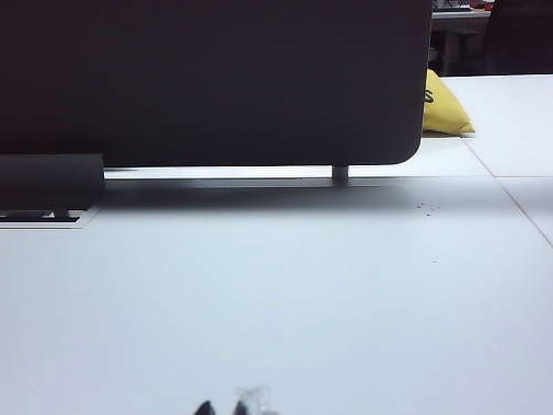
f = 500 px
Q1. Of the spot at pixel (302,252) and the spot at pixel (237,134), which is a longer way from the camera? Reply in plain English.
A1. That's the spot at pixel (237,134).

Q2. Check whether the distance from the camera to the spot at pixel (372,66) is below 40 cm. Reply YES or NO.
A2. NO.

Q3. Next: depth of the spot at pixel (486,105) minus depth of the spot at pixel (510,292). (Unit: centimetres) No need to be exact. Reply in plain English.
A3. 62 cm, approximately.

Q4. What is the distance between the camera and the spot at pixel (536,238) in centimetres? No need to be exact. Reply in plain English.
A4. Looks like 51 cm.

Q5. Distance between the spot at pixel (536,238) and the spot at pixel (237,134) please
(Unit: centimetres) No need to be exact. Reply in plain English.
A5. The distance is about 37 cm.

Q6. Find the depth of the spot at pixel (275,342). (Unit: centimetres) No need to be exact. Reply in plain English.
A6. It's 38 cm away.

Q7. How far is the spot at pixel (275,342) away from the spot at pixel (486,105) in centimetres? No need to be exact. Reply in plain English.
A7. ~85 cm

